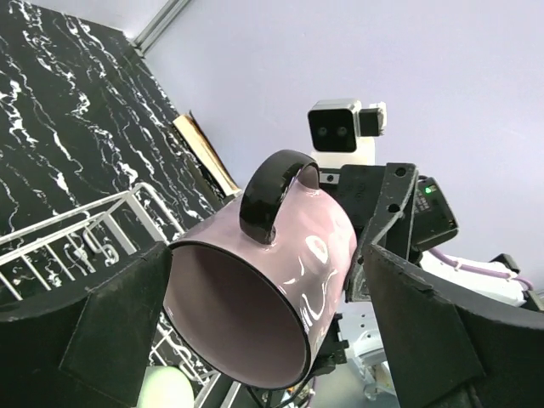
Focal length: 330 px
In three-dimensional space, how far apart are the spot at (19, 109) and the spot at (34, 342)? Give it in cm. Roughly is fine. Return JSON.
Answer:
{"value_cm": 53}
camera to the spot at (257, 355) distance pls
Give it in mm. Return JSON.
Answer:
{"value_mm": 169}
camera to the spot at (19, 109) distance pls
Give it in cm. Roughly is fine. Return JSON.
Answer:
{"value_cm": 46}
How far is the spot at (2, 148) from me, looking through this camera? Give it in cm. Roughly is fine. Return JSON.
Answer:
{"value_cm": 41}
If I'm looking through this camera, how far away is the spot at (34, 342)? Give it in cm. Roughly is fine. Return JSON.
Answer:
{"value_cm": 6}
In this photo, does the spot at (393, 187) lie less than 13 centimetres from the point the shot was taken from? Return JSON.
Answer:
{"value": false}
